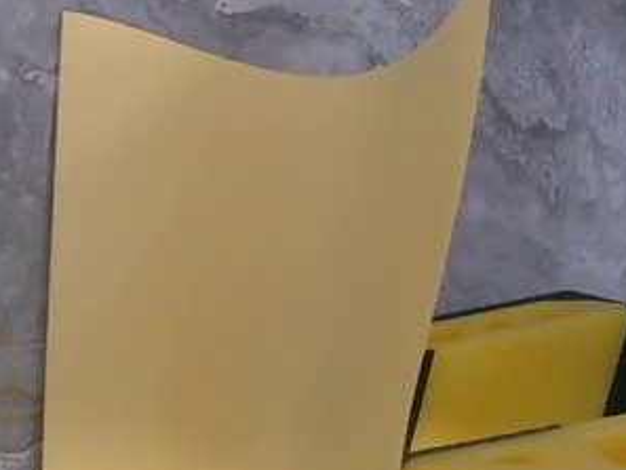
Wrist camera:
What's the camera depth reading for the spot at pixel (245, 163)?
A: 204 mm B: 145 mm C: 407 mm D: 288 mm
B
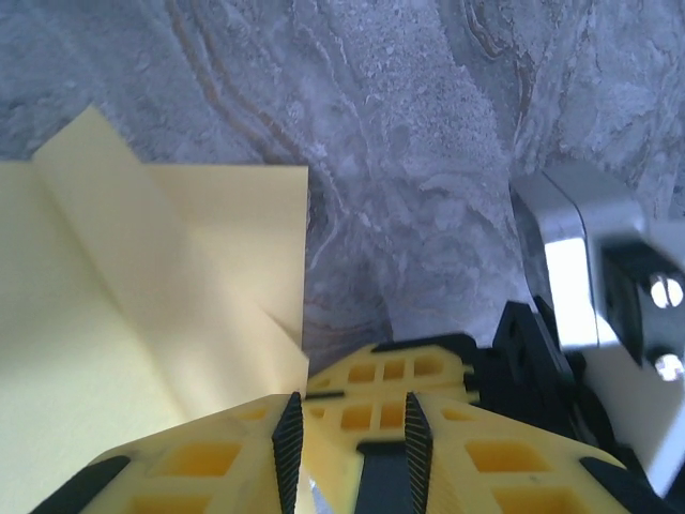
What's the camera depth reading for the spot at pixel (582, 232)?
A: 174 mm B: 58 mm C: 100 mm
C
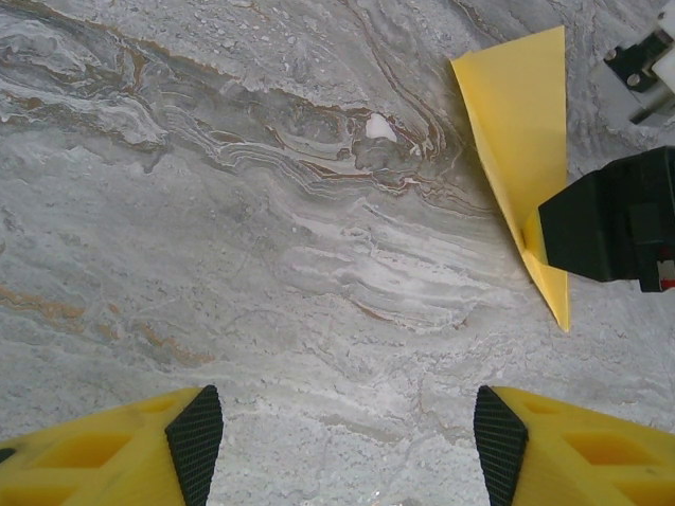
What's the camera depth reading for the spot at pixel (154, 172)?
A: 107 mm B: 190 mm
B
